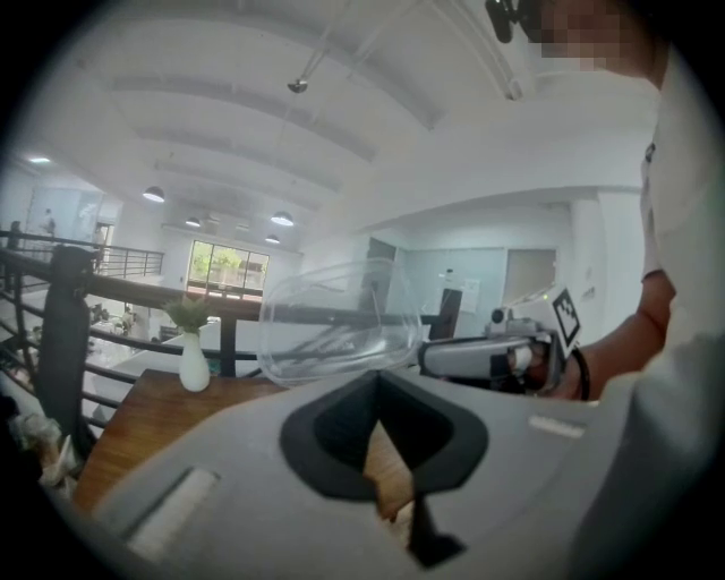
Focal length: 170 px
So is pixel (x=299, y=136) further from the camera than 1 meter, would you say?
yep

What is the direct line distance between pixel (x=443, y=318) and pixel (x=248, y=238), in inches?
approx. 271.6 inches

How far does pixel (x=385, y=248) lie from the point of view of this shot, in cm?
approx. 438.7 centimeters

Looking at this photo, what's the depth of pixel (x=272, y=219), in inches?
approx. 136.8 inches

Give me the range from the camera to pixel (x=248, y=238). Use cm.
approx. 548.2 centimeters

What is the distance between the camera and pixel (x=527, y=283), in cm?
approx. 246.9 centimeters

